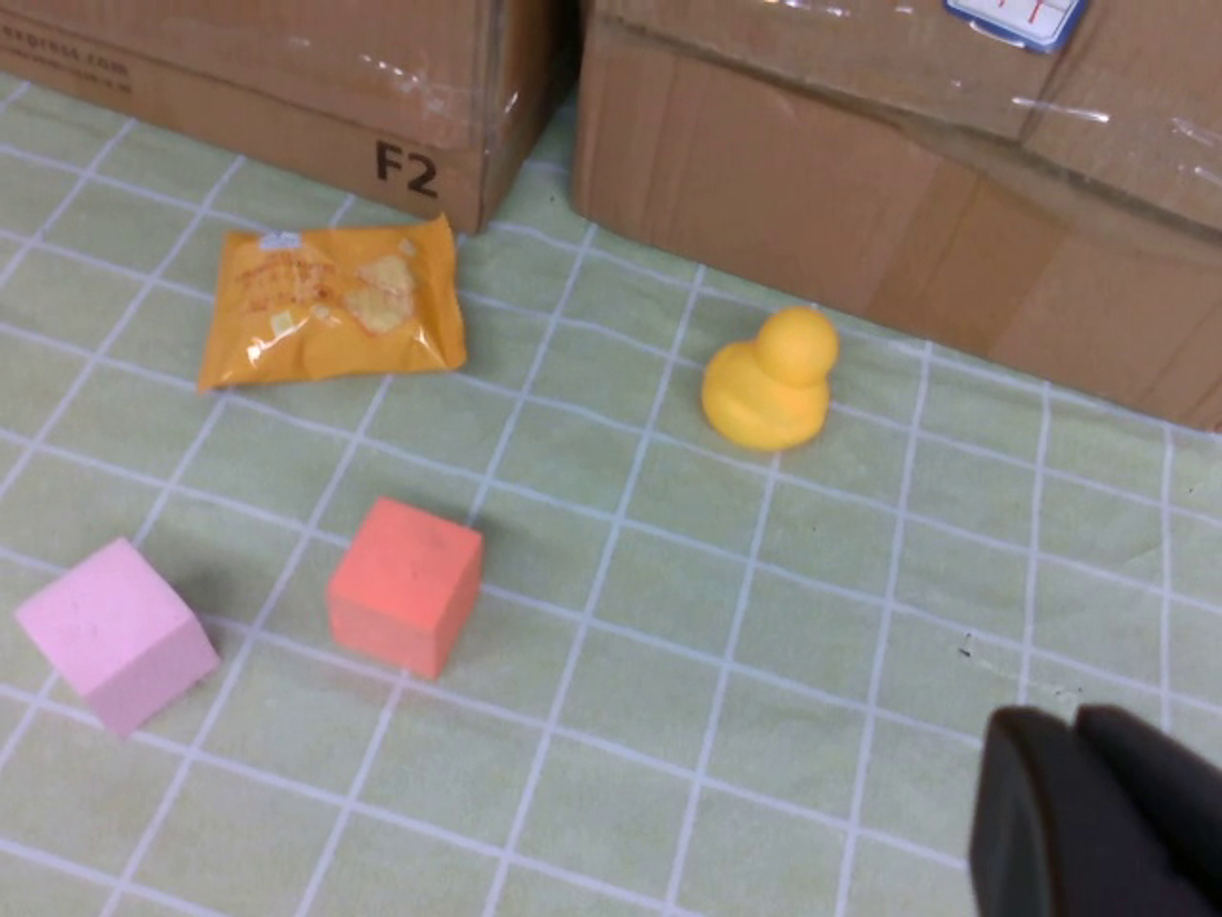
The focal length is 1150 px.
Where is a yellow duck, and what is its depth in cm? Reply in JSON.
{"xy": [766, 396], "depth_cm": 41.1}
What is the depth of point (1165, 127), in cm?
35.0
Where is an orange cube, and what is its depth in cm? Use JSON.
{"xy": [405, 583], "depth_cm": 33.7}
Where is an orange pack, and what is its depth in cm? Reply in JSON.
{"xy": [325, 304], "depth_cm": 40.3}
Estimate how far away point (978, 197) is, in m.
0.404
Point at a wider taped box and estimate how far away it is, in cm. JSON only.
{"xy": [413, 106], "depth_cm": 42.1}
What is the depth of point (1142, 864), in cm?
8.6
